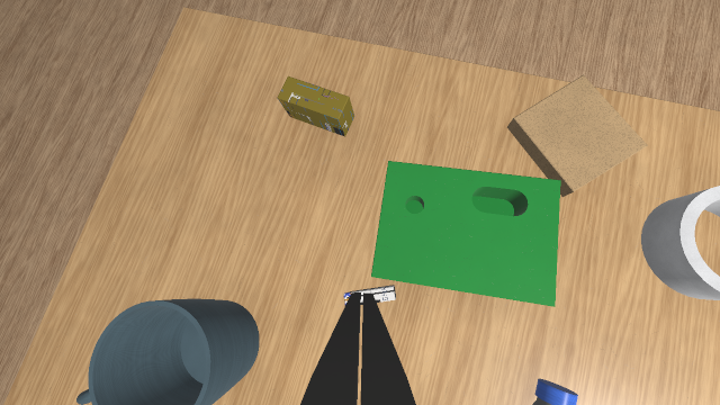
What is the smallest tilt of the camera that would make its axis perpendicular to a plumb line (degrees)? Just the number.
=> 76
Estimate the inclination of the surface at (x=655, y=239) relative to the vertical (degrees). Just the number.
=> 0
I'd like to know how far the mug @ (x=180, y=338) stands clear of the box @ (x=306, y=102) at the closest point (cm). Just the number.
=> 21.1
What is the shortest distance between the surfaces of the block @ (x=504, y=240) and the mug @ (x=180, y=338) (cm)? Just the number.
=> 13.0
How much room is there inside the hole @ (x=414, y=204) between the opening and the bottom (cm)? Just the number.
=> 1.8
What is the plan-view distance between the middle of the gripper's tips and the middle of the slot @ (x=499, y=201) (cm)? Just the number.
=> 12.4
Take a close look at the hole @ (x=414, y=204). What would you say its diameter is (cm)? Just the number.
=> 1.6
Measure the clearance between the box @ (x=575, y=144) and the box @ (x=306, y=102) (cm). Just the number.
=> 16.9
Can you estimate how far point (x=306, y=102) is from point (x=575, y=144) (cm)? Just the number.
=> 27.3
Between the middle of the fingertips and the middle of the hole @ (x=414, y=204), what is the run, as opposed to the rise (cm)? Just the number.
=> 7.6
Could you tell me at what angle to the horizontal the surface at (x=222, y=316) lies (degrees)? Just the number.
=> 87
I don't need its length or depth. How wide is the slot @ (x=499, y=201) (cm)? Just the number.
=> 2.3
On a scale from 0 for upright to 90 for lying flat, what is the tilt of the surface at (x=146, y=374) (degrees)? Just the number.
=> 3
